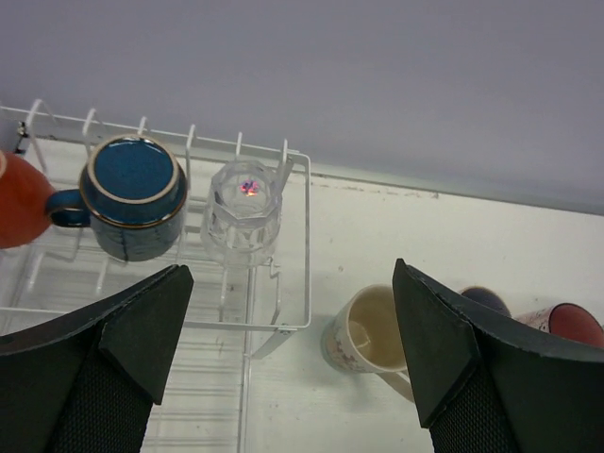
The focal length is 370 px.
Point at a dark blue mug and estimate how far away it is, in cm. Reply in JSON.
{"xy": [130, 195], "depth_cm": 21.2}
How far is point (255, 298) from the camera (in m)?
0.51
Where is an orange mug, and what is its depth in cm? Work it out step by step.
Location: (25, 191)
Endpoints: (27, 162), (27, 243)
Span in the image = 243 − 162 = 81 px
Physical span ≈ 5.6 cm
Depth = focal length × physical span ÷ span in the image = 370 × 5.6 ÷ 81 = 25.6 cm
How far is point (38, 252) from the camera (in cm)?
46.7
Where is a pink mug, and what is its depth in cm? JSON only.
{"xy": [569, 321], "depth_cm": 48.4}
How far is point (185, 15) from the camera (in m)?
0.40
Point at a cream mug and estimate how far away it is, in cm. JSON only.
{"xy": [372, 329], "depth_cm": 45.5}
